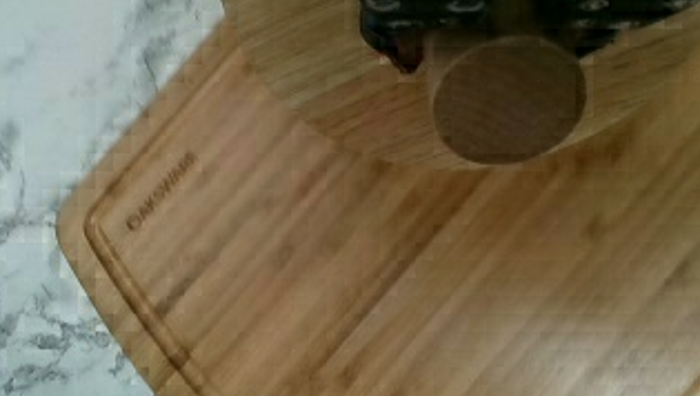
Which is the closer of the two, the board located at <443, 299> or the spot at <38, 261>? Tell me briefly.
The board located at <443, 299>.
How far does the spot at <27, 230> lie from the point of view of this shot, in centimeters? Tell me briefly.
Approximately 37.6 cm.
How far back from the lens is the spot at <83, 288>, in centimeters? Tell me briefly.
I'd estimate 33.8 cm.
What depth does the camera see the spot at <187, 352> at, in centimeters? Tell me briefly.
Approximately 31.8 cm.
